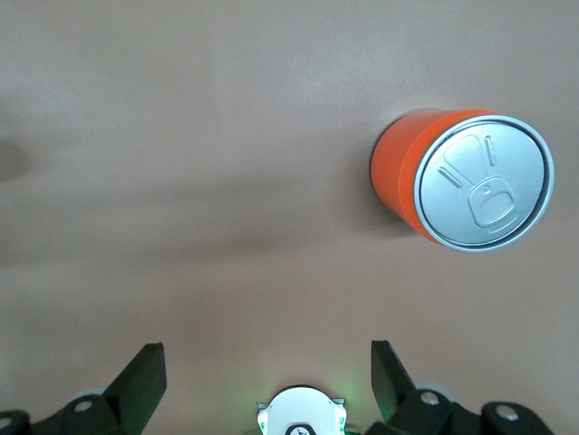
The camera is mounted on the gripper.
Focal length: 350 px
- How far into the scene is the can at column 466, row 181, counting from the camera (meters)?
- Estimated at 0.410 meters.
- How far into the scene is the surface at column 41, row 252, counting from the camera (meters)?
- Estimated at 0.662 meters.
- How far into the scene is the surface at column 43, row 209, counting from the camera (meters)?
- Estimated at 0.639 meters.
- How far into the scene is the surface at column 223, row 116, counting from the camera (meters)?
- Estimated at 0.592 meters.
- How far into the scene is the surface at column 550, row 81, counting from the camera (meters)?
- Estimated at 0.569 meters.
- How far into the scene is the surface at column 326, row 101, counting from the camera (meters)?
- Estimated at 0.583 meters.
